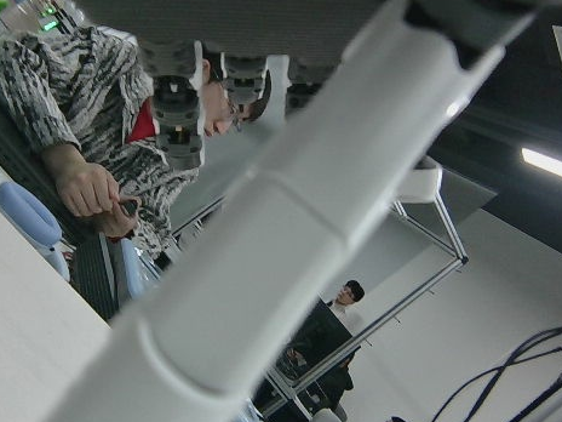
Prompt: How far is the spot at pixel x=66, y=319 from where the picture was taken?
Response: ~427 mm

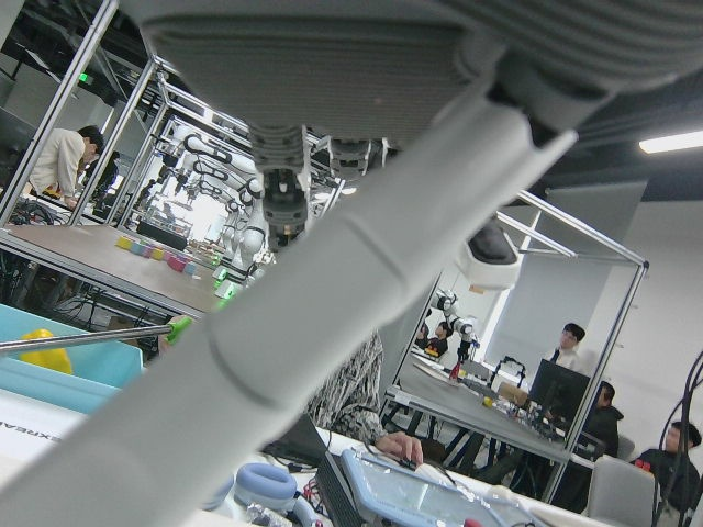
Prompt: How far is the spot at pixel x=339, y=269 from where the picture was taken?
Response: ~64 mm

